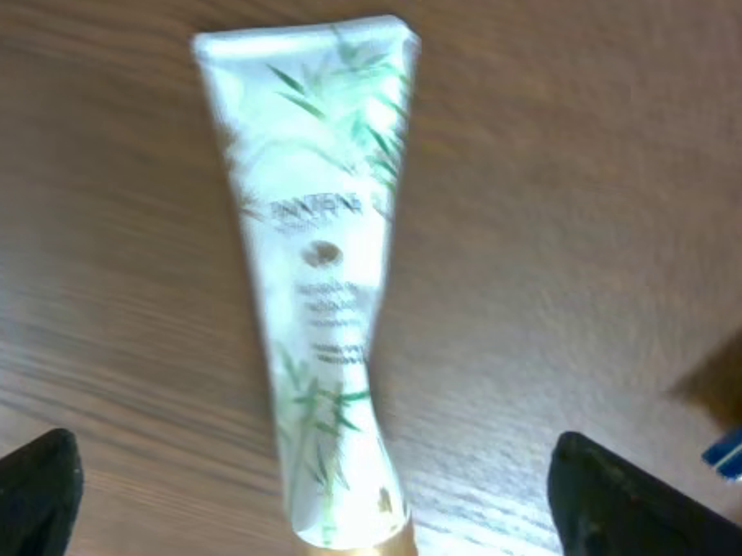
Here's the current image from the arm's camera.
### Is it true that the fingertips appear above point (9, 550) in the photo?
Yes.

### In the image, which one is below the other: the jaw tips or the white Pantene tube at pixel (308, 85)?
In the image, the jaw tips are below the white Pantene tube at pixel (308, 85).

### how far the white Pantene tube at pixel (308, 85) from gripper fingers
152 millimetres from the fingertips.

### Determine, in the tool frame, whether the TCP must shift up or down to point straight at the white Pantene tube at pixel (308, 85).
Move up.

